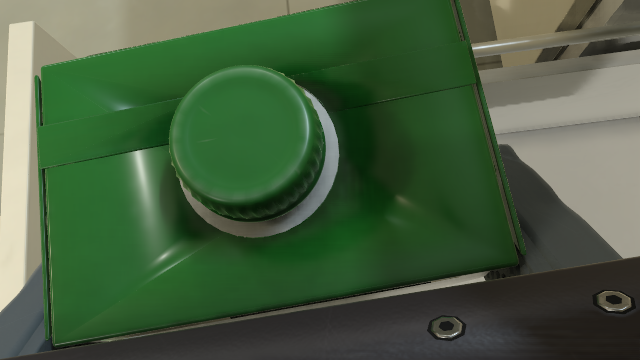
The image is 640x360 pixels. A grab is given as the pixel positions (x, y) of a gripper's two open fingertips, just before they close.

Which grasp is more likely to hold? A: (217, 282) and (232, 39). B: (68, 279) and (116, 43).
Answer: A

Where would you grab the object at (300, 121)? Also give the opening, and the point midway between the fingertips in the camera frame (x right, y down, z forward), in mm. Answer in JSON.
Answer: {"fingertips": [[149, 233], [361, 75]], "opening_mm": 49, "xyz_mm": [-12, -5, 100]}

